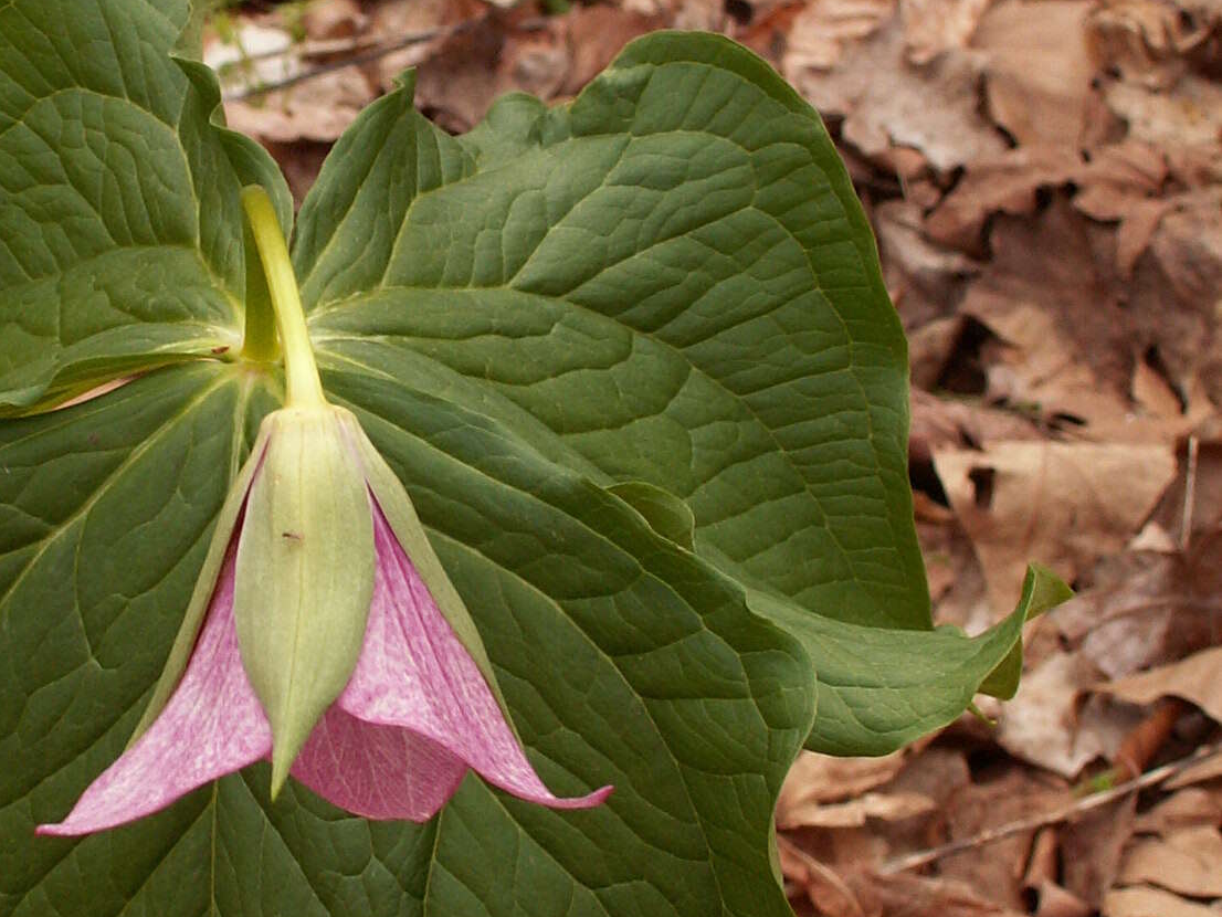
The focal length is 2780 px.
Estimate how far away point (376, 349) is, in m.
0.325
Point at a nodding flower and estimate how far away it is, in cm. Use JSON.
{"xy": [317, 629], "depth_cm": 27.4}
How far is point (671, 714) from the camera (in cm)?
29.8
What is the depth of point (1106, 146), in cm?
65.7
